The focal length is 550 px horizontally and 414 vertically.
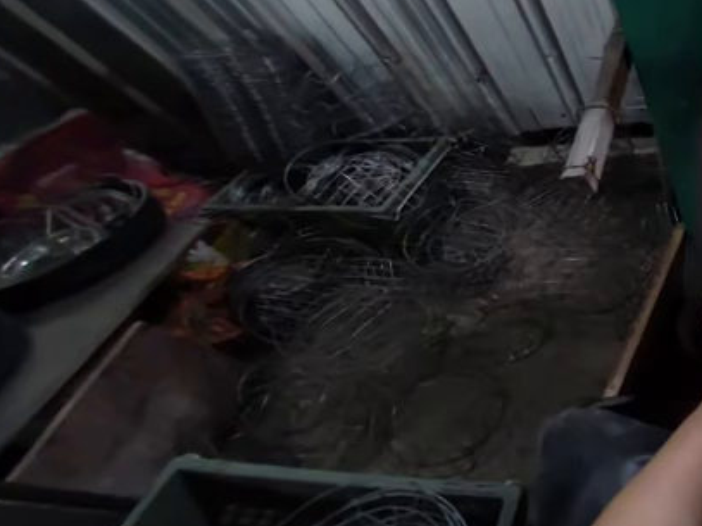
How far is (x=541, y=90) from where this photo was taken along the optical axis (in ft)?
4.421

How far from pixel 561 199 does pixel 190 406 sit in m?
1.022

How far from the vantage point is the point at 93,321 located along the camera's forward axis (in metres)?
1.544

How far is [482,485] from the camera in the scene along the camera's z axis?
0.812 metres

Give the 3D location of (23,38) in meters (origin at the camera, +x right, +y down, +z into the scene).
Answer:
(-0.807, -0.826, 1.984)

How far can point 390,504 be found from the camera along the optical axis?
0.850 m

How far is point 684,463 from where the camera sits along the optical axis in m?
0.360

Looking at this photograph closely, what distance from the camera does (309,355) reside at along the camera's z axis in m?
1.482

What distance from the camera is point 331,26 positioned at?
1.448 metres

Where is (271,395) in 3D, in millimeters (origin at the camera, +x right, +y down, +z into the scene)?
(-141, 385, 1515)

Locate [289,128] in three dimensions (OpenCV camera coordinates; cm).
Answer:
(-14.8, -44.9, 157.9)

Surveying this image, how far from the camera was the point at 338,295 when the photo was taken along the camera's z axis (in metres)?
1.485

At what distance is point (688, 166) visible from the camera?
23.82 inches
